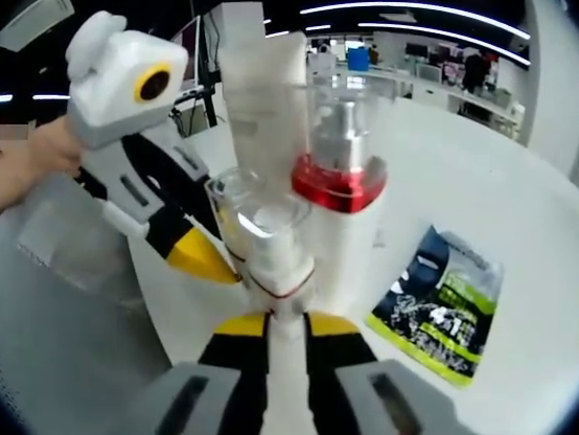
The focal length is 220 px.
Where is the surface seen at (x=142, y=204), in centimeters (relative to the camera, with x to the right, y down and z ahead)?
(-8.6, -0.7, 10.9)

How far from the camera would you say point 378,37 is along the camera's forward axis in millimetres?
3588

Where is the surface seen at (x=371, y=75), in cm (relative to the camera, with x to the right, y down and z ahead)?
(98.6, -169.3, 209.9)

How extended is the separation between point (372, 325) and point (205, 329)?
14.1 centimetres

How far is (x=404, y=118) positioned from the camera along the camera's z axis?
0.57 m

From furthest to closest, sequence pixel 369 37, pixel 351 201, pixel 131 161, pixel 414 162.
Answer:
pixel 369 37, pixel 414 162, pixel 131 161, pixel 351 201

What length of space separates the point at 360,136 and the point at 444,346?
178 mm

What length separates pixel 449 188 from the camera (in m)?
0.28

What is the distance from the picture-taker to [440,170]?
0.33m

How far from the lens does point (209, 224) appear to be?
161mm

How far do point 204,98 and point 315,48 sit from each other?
5192mm

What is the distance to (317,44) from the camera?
4141mm

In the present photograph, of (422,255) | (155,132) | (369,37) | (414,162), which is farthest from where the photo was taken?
(369,37)

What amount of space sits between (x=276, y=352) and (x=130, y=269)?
0.21 metres

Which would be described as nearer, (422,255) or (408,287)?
(408,287)

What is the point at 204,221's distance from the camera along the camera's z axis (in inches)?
6.30

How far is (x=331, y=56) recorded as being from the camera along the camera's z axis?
8.178ft

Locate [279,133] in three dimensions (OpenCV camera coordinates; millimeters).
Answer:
(-5, -40, 98)

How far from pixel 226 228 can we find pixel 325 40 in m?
5.98

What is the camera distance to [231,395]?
4.5 cm

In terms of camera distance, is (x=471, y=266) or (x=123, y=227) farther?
(x=471, y=266)

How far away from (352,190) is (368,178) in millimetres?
10
